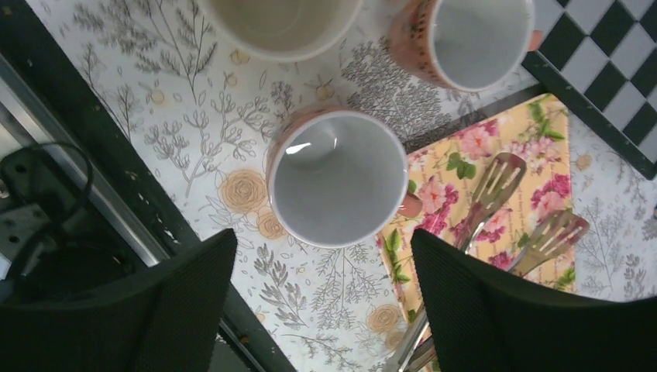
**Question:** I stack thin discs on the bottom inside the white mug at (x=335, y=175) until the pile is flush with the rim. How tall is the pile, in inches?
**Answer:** 4.1

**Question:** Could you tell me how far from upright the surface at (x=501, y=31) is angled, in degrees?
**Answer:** 16

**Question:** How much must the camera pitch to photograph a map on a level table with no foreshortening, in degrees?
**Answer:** 24

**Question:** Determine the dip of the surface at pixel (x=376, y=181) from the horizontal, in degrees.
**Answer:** 82

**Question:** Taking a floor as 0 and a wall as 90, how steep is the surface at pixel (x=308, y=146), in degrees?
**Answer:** 5

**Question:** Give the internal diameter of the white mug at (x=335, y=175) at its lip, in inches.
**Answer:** 2.8

